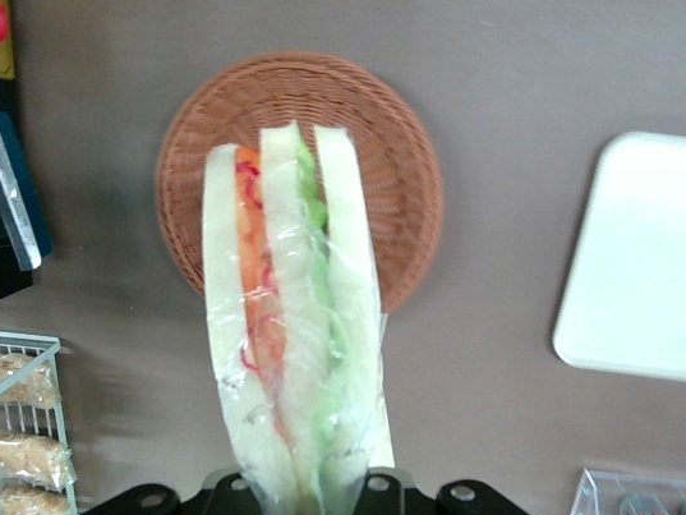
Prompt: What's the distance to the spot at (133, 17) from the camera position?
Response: ~51.9 cm

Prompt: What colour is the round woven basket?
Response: Reddish brown

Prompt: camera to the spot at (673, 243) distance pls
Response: ~52.6 cm

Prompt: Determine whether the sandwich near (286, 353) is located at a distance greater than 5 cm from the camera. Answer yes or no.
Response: yes

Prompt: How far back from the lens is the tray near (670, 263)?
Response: ~53.3 cm

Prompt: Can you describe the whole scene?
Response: A wrapped sandwich with white bread and red and green fillings is in front of a round wicker basket on a grey surface. A white item with rounded corners lies to the right, and a wire rack holding wrapped food sits at the lower left. Parts of a black gripper show along the bottom edge, with a clear plastic container in the lower right corner.

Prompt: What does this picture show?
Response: A plastic-wrapped sandwich is held by a black gripper above a round woven basket on a grey surface.

